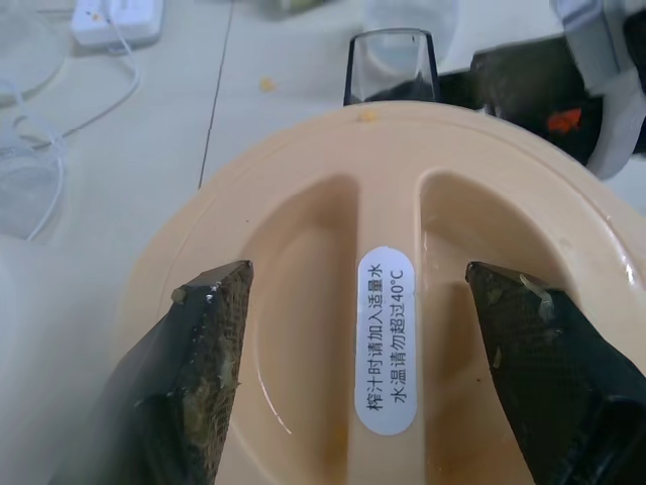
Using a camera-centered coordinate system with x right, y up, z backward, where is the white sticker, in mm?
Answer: (14, -21, -87)
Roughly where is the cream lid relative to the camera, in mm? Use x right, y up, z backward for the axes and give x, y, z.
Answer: (19, -13, -90)
